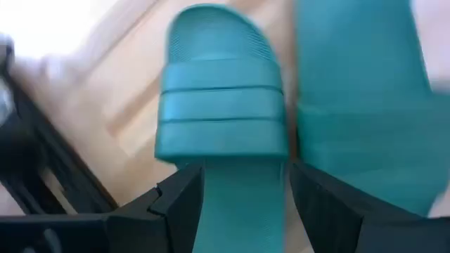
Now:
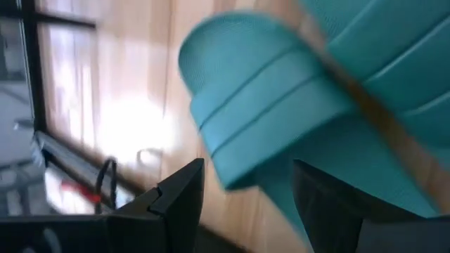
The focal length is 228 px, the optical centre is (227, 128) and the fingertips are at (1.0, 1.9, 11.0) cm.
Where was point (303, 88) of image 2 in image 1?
[266, 121]
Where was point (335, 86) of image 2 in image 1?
[283, 133]
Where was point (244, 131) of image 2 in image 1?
[204, 122]
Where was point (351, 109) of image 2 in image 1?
[287, 154]
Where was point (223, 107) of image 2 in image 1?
[197, 92]
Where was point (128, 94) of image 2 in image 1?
out of view
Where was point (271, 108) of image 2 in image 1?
[236, 120]
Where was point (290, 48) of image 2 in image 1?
[273, 87]
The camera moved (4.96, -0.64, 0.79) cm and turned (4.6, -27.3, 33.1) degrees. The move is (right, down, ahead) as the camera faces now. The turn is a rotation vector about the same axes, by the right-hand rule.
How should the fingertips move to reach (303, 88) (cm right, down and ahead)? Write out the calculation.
Match in image 1: (266, 121)
Lens distortion: small
Corrected for the turn = (266, 121) rotated by (-4.6, 27.3, -33.1) degrees = (383, 79)
Shift in x = 383 - 303 = 80 px
Pixels from centre = 383 - 227 = 156 px
Depth = (focal length * move right - pixels from centre * move ahead) / shift = (228 * 4.96 - 156 * 0.79) / 80 = (1130.88 - 123.24) / 80 = 1007.64 / 80 = 12.6 cm
Right of the camera = (x - centre x) * depth / focal length = (303 - 227) * 12.6 / 228 = 4.2 cm
Down from the camera = (y - centre y) * depth / focal length = (88 - 128) * 12.6 / 228 = -2.2 cm
From the fingertips = (right, down, depth) - fingertips = (4.2, -2.2, 12.6) - (1.0, 1.9, 11.0) = (3.2, -4.1, 1.6) cm
Would the fingertips close on that exact spot? no
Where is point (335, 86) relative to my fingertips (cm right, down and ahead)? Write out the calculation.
Match in image 1: (283, 133)
Lens distortion: small
Corrected for the turn = (283, 133) rotated by (-4.6, 27.3, -33.1) degrees = (415, 78)
Shift in x = 415 - 335 = 80 px
Pixels from centre = 415 - 227 = 188 px
Depth = (focal length * move right - pixels from centre * move ahead) / shift = (228 * 4.96 - 188 * 0.79) / 80 = (1130.88 - 148.52) / 80 = 982.36 / 80 = 12.3 cm
Right of the camera = (x - centre x) * depth / focal length = (335 - 227) * 12.3 / 228 = 5.8 cm
Down from the camera = (y - centre y) * depth / focal length = (86 - 128) * 12.3 / 228 = -2.3 cm
From the fingertips = (right, down, depth) - fingertips = (5.8, -2.3, 12.3) - (1.0, 1.9, 11.0) = (4.8, -4.2, 1.3) cm
Would the fingertips close on that exact spot? no
